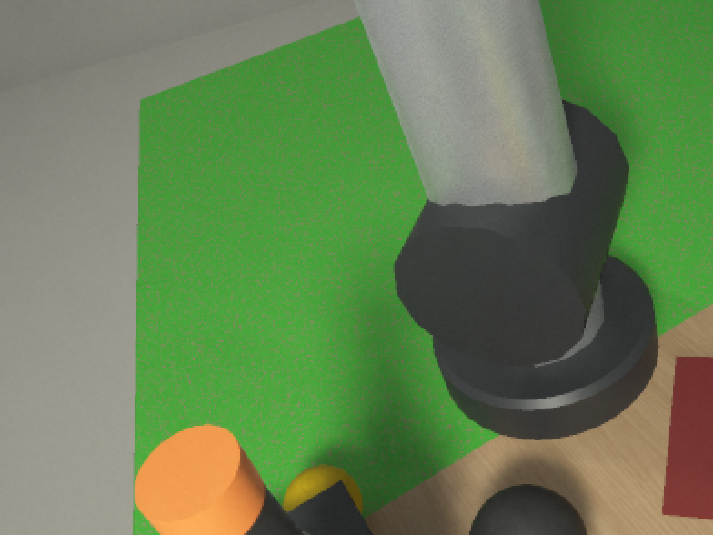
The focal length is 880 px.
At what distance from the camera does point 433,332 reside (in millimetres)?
465

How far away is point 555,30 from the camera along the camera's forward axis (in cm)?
81.0

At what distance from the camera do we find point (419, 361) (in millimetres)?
558

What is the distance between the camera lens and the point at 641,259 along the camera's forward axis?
560 mm

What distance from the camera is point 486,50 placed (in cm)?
35.8
